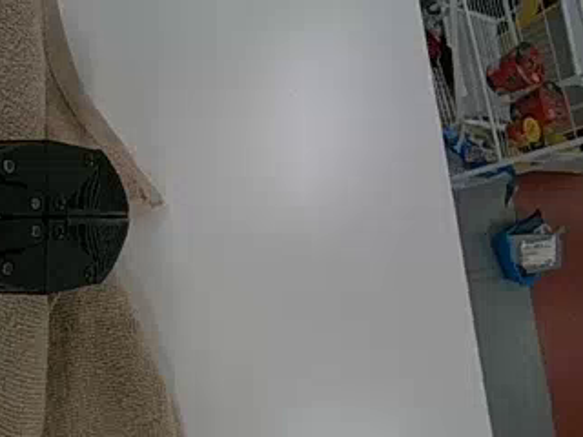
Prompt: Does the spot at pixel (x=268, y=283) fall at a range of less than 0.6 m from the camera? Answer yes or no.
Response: Yes

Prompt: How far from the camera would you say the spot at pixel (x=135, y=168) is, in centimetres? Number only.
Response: 23.8

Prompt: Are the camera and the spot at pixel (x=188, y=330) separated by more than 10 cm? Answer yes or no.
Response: Yes

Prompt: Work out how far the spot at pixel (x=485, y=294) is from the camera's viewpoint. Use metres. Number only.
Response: 1.680

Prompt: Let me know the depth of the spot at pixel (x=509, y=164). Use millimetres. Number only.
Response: 1253

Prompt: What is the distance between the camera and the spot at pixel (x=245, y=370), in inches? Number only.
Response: 10.2

